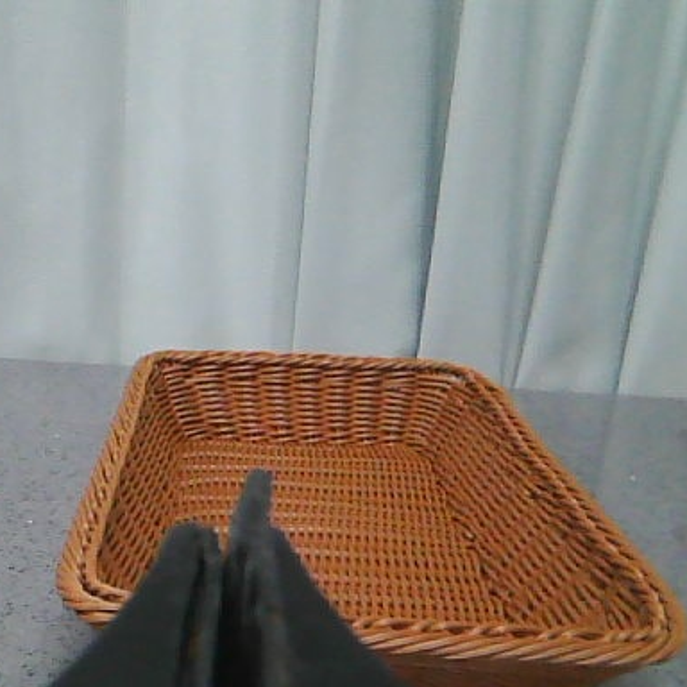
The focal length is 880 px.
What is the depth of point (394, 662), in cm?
31.8
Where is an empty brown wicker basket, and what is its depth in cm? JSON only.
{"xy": [501, 634], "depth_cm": 31.7}
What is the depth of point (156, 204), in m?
0.758
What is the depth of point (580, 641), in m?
0.315
